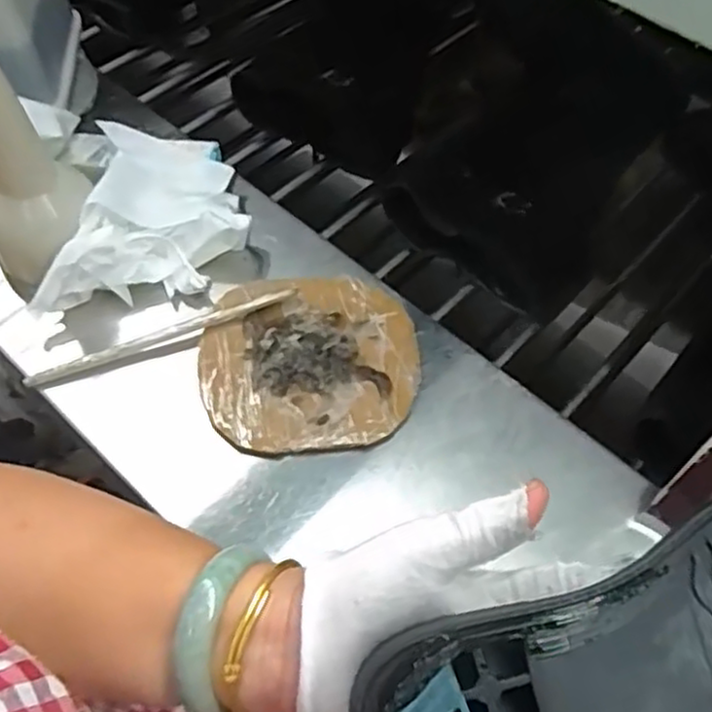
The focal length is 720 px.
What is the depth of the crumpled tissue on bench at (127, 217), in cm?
55.2
